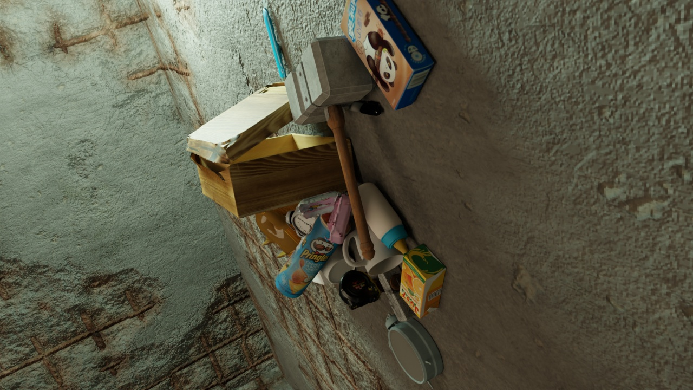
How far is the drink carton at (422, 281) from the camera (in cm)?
82.2
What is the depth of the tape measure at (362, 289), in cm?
96.4
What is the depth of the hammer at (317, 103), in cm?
75.2
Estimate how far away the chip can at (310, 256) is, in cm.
109.0
